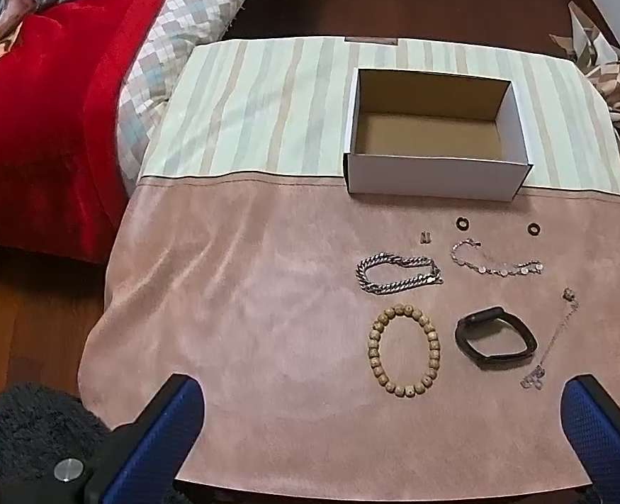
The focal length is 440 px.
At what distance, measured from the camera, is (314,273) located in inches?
16.25

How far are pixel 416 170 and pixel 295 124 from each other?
6.65 inches

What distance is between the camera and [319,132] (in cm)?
48.2

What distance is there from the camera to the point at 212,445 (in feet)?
1.165

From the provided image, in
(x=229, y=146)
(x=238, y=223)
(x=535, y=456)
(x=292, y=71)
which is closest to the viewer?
(x=535, y=456)

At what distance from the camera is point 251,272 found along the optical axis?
1.378 ft

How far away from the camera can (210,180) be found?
470mm

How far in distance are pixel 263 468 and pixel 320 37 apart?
0.531 metres

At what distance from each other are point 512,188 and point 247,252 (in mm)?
274

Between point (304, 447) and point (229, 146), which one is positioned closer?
point (304, 447)

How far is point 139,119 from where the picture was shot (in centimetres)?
51.3

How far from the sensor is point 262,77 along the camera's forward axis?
1.740 feet

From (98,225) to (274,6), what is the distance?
40.82 inches

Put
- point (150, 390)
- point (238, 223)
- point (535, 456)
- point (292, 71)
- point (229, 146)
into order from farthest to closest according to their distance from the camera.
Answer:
1. point (292, 71)
2. point (229, 146)
3. point (238, 223)
4. point (150, 390)
5. point (535, 456)

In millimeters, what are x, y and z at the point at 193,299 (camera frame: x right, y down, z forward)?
(-115, 46, 414)

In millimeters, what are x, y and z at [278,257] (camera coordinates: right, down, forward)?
(-31, 6, 424)

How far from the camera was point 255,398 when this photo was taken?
1.213ft

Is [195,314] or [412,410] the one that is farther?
[195,314]

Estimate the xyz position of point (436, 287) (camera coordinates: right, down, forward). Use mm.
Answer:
(118, 34, 394)

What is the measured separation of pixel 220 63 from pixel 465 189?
372 millimetres

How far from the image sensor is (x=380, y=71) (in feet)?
1.402

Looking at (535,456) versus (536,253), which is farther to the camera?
(536,253)

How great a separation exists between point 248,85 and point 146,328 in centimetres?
32.0
